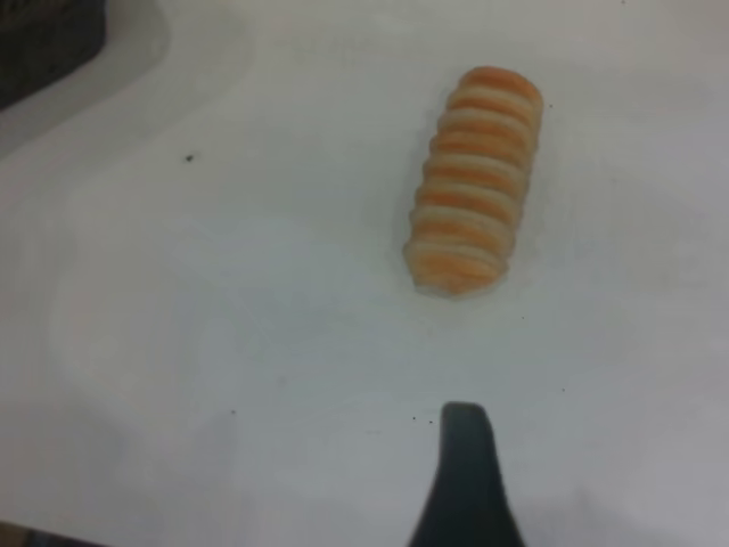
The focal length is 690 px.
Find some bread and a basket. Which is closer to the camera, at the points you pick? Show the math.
Bread: pixel (476, 170), depth ≈ 40.3 cm
Basket: pixel (49, 37), depth ≈ 46.3 cm
Depths: 40.3 < 46.3
Closer to the camera: bread
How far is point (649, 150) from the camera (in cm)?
44.5
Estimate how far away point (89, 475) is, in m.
0.411
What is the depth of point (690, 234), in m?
0.425
